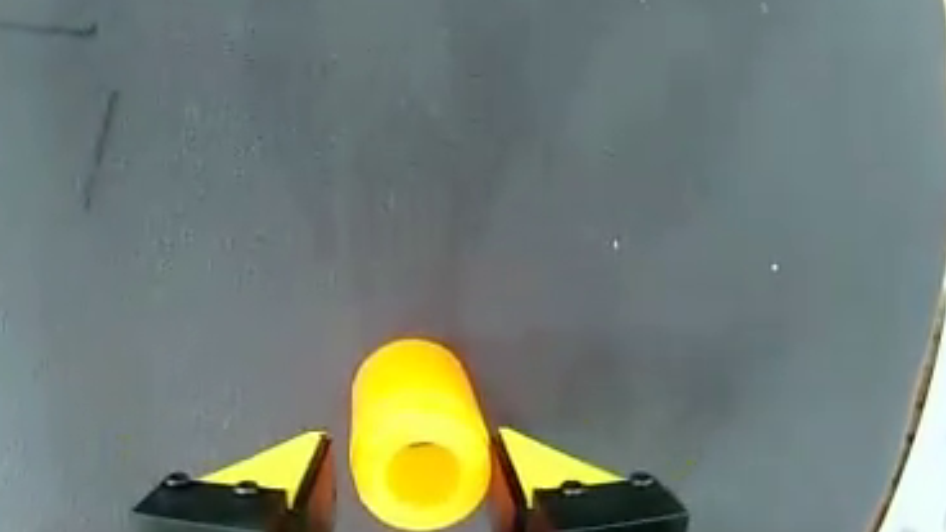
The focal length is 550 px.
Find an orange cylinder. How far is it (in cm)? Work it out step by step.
Pixel: (417, 420)
Edge pixels: (350, 435), (487, 435)
Apparent size = 487 - 350 = 137 px
Actual size ≈ 2.7 cm
Depth = focal length · actual size / apparent size = 550 · 2.7 / 137 = 10.8 cm
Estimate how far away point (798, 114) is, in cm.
14.8
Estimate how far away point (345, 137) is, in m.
0.14
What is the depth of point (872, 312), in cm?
15.0
